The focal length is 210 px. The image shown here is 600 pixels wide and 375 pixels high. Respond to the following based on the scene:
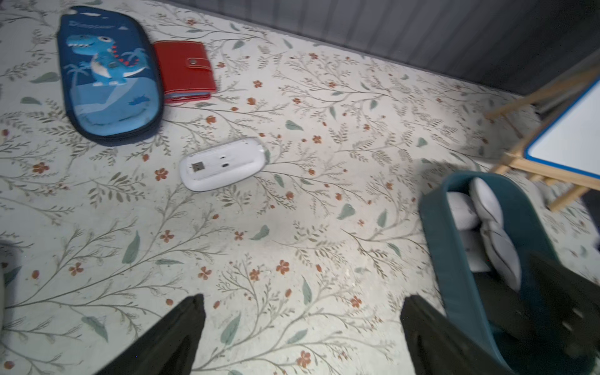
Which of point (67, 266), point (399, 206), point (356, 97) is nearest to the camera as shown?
point (67, 266)

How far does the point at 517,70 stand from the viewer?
0.528m

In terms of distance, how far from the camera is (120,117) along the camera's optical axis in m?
0.259

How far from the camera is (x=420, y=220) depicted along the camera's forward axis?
13.56 inches

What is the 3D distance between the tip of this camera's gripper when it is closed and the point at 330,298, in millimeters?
196

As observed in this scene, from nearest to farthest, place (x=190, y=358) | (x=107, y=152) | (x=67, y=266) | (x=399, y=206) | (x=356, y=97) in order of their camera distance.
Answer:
(x=190, y=358) < (x=67, y=266) < (x=107, y=152) < (x=399, y=206) < (x=356, y=97)

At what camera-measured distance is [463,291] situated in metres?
0.261

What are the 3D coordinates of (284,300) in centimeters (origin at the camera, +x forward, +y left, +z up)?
(25.6, 1.9, -12.9)

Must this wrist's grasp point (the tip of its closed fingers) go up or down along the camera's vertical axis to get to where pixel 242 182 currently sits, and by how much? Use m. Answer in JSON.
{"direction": "up", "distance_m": 0.056}

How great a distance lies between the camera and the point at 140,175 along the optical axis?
0.272 meters

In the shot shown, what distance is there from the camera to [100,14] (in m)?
0.309

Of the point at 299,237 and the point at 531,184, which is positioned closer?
the point at 299,237

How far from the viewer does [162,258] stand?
24.3 centimetres

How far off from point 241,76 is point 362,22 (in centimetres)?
29.1

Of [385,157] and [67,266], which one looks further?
[385,157]

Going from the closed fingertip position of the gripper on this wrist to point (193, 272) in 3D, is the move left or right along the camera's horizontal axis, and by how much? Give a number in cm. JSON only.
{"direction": "left", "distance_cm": 12.4}

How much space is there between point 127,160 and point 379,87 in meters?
0.462

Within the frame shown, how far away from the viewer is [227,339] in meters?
0.229

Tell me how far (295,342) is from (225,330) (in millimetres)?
80

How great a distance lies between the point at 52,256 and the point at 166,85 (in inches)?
9.27

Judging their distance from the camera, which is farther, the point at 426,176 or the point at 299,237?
the point at 426,176

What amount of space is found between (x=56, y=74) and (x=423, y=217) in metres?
0.576

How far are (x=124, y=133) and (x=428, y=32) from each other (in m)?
0.596

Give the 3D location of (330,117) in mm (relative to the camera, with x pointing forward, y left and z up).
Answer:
(385, -57, 119)

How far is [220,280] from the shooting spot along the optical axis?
0.248m

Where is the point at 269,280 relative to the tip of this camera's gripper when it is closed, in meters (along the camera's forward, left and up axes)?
(0.165, 0.037, -0.058)

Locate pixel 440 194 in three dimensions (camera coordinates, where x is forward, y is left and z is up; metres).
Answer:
(0.299, -0.200, -0.010)
